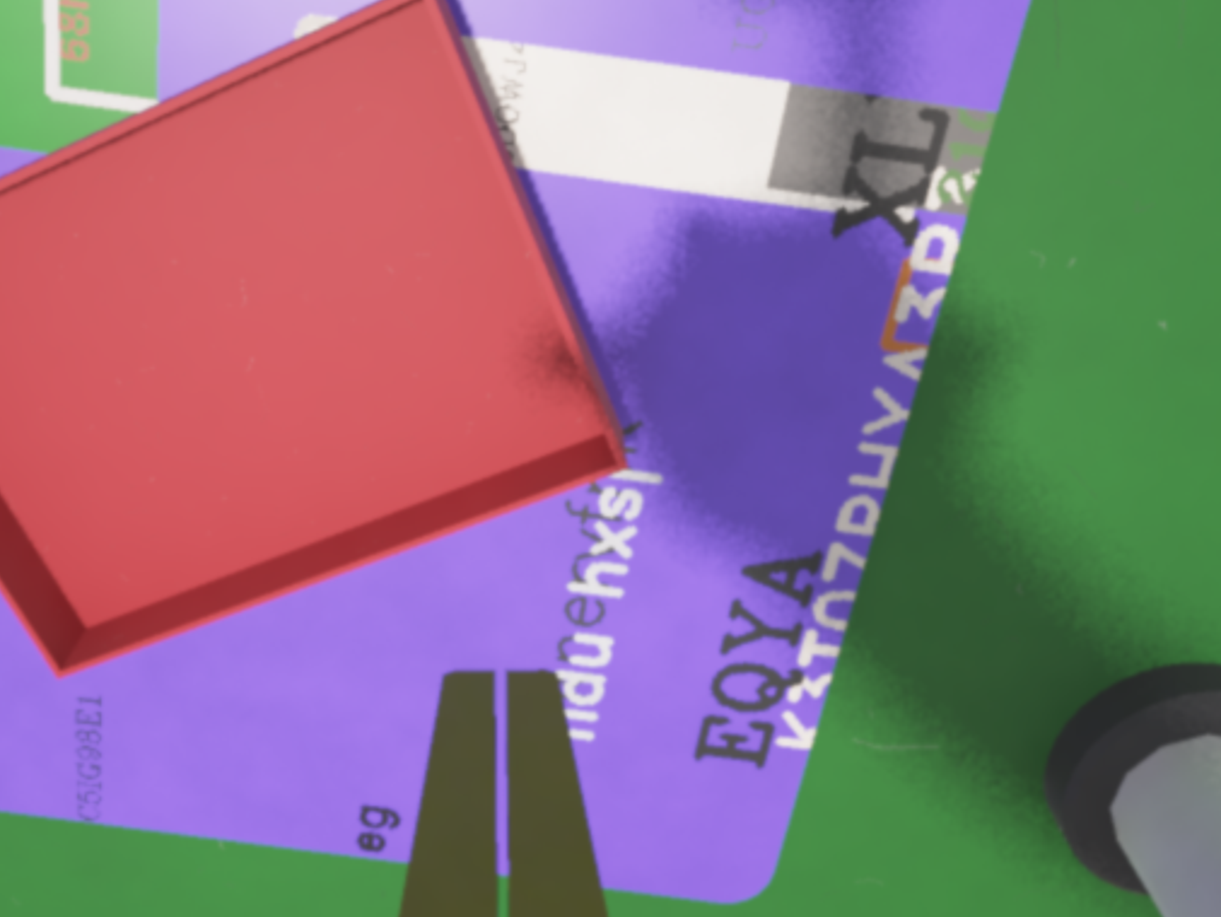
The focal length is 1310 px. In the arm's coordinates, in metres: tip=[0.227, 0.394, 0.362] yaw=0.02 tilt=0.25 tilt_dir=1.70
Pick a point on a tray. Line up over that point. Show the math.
Tray: at (232, 341)
Where the gripper would land: (522, 156)
Error right in the image ≈ -0.092 m
Error up in the image ≈ -0.056 m
Image right, in the arm's axes = (cos(yaw), sin(yaw)) = (cos(0.02), sin(0.02)) = (1.000, 0.020)
Image up, in the arm's axes = (-sin(yaw), cos(yaw)) = (-0.020, 1.000)
Move = error right × image right + error up × image up = -0.092 × (1.000, 0.020) + (-0.056) × (-0.020, 1.000) = (-0.091, -0.058) m
Goal = tip + move = (0.227, 0.394) + (-0.091, -0.058) = (0.136, 0.336) m
Distance to move = √((-0.091)² + (-0.058)²) = 0.108 m
Already lined up (within 0.02 m)? 0.108 ≥ 0.02, so no
